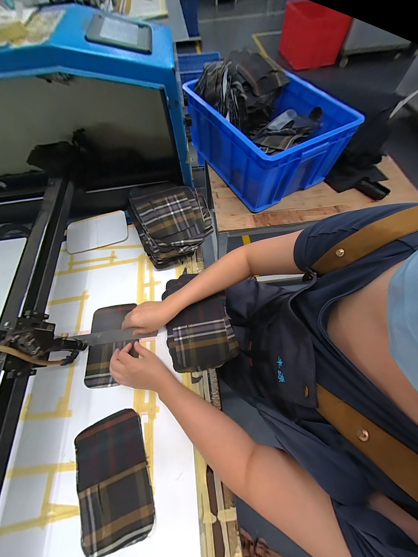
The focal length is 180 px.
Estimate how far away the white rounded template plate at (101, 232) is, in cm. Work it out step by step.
Endpoints: (66, 240), (127, 224)
Physical span ≈ 21.5 cm
Apparent span = √((127 − 66)² + (240 − 224)²) = 63 px
Distance from the camera = focal length × physical span / apparent span = 180 × 21.5 / 63 = 61.4 cm
